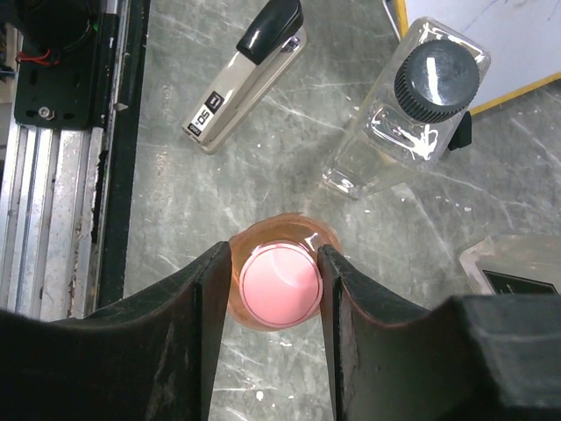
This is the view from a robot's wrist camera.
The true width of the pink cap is three centimetres.
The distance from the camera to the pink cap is twelve centimetres.
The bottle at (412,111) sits sixteen centimetres from the camera.
